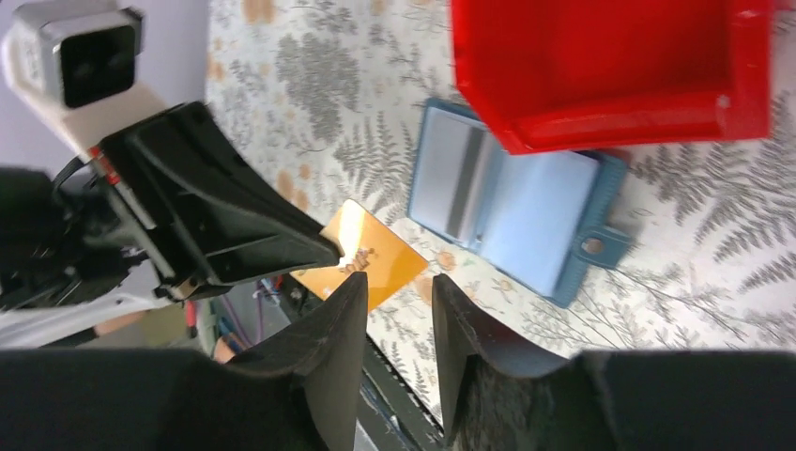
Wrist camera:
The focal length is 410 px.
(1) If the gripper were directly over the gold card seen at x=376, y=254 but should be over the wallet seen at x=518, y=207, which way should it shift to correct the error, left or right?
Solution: right
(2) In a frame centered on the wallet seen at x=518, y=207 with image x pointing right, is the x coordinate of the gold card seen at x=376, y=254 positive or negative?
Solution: negative
